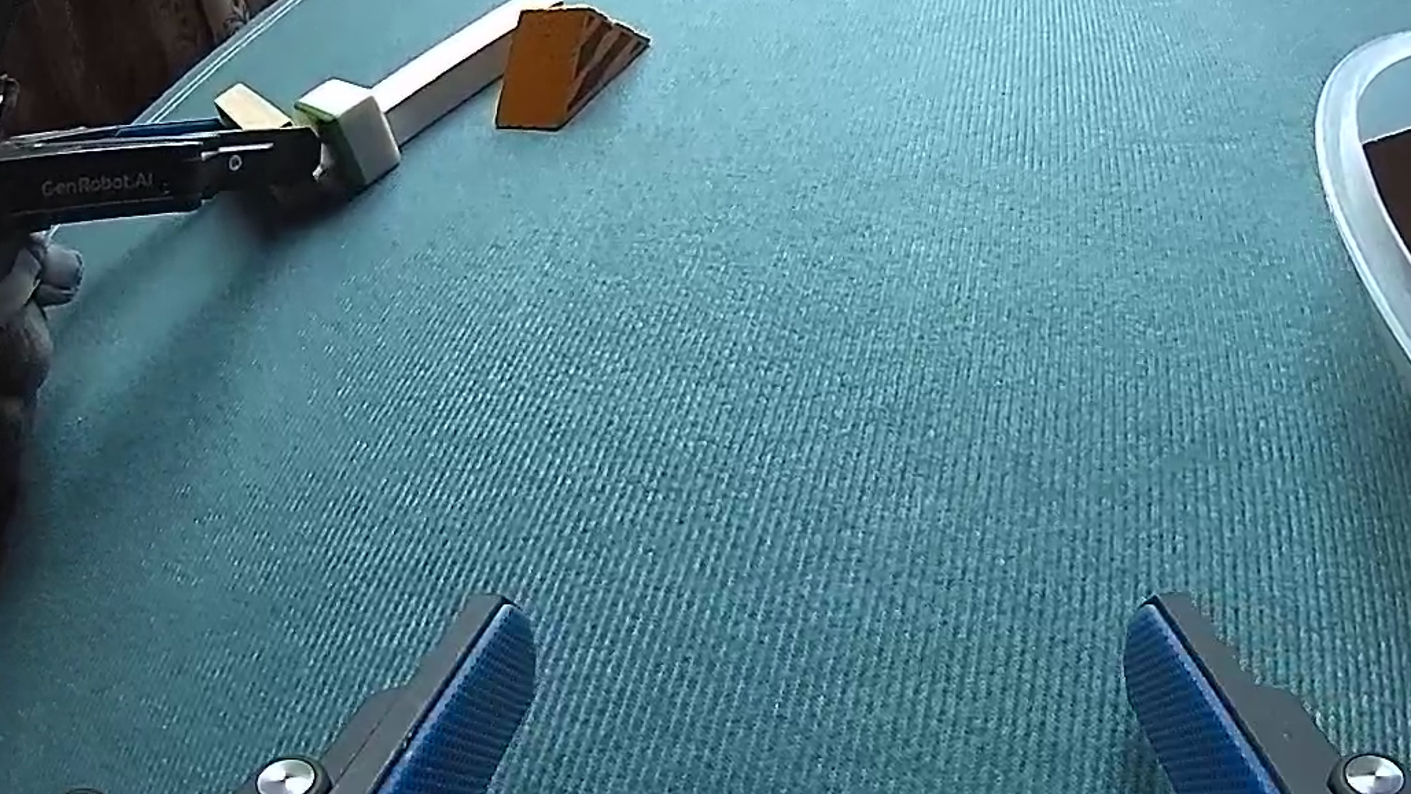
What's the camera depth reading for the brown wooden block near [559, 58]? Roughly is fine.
0.25 meters

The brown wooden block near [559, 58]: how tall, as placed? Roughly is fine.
0.03 meters

